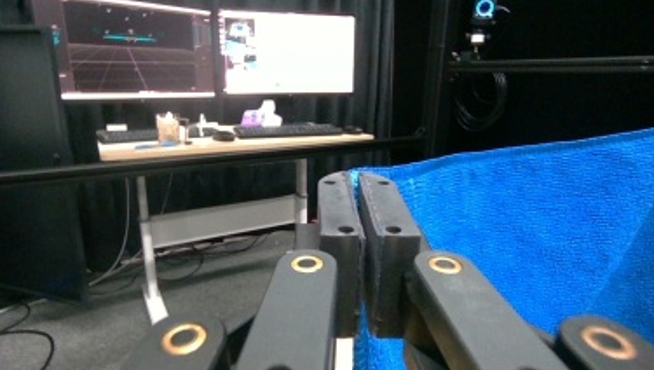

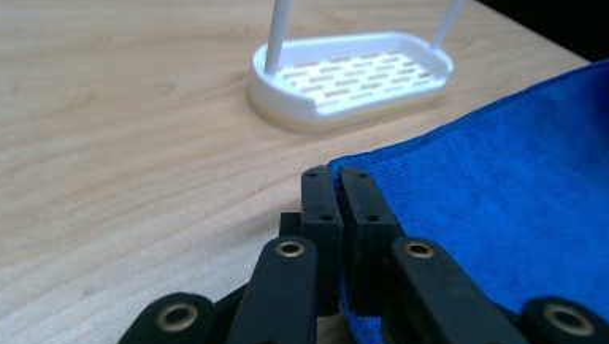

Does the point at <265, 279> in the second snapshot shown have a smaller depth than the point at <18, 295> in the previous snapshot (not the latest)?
Yep.
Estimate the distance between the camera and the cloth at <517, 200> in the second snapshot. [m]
0.21 m.
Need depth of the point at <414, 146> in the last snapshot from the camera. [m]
0.20 m.
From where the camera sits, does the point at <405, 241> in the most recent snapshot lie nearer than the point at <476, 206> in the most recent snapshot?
Yep.
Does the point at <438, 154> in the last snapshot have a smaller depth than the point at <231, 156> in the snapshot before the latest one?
Yep.
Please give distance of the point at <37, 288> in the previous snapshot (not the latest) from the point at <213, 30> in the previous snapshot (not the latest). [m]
1.23 m.
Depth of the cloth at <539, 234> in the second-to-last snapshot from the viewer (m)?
0.20 m.
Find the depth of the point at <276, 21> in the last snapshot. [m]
0.18 m.
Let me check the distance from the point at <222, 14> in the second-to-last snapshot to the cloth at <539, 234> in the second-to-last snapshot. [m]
1.60 m.
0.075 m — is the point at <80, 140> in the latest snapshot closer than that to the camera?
Nope.
